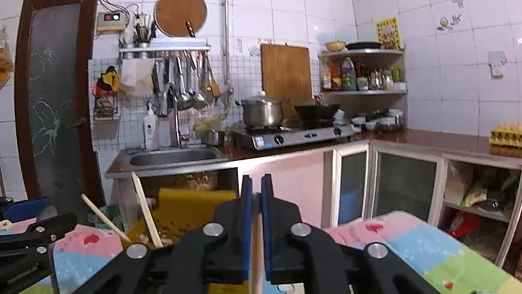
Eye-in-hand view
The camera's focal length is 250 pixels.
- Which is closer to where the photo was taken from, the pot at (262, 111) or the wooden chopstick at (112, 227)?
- The wooden chopstick
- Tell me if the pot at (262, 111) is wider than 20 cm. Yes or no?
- Yes
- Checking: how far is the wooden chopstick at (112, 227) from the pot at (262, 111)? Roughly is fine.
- 121 cm
